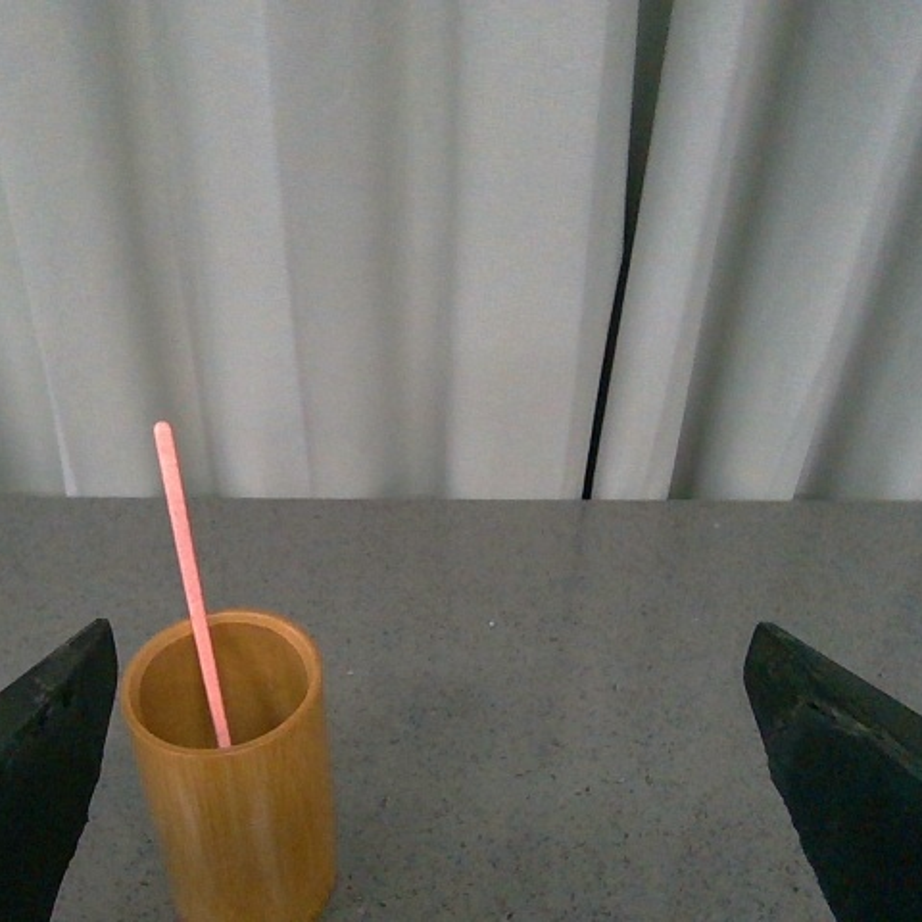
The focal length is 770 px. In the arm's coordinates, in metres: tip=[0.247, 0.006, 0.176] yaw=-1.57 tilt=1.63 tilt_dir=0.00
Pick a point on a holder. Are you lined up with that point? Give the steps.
Holder: at (229, 771)
Spot straight below the gripper: below the picture
Gap right in the picture: about -0.057 m
Gap up in the picture: about 0.115 m
Picture right, in the arm's axes = (cos(yaw), sin(yaw)) = (cos(-1.57), sin(-1.57)) = (0.001, -1.000)
Picture up, in the arm's axes = (-sin(yaw), cos(yaw)) = (1.000, 0.001)
Move = gap right * picture right + gap up * picture up = -0.057 * (0.001, -1.000) + 0.115 * (1.000, 0.001) = (0.115, 0.057) m
Goal = tip + move = (0.247, 0.006) + (0.115, 0.057) = (0.362, 0.063) m
Distance to move = sqrt(0.115^2 + 0.057^2) = 0.128 m
Lined up (within 0.02 m)? 0.128 >= 0.02, so no
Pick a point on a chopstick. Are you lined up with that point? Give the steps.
Chopstick: at (191, 579)
Spot straight below the gripper: below the picture
Gap right in the picture: about -0.078 m
Gap up in the picture: about 0.181 m
Picture right, in the arm's axes = (cos(yaw), sin(yaw)) = (cos(-1.57), sin(-1.57)) = (0.001, -1.000)
Picture up, in the arm's axes = (-sin(yaw), cos(yaw)) = (1.000, 0.001)
Move = gap right * picture right + gap up * picture up = -0.078 * (0.001, -1.000) + 0.181 * (1.000, 0.001) = (0.181, 0.078) m
Goal = tip + move = (0.247, 0.006) + (0.181, 0.078) = (0.428, 0.084) m
Distance to move = sqrt(0.181^2 + 0.078^2) = 0.197 m
Lined up (within 0.02 m)? 0.197 >= 0.02, so no
